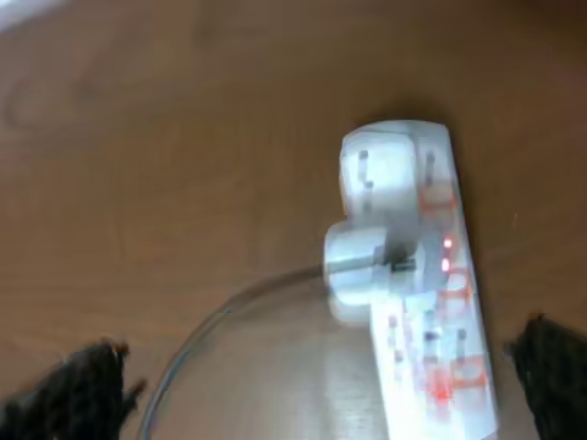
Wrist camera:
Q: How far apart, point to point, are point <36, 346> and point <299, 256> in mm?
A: 310 mm
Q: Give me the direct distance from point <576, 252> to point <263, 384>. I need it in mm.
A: 239 mm
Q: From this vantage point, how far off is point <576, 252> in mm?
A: 232 mm
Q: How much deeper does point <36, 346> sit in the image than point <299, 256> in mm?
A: 114 mm
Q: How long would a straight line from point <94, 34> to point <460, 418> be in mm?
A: 425 mm
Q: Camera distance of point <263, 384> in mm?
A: 316 mm
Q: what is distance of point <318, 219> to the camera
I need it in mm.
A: 292 mm
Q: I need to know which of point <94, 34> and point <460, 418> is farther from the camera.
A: point <94, 34>
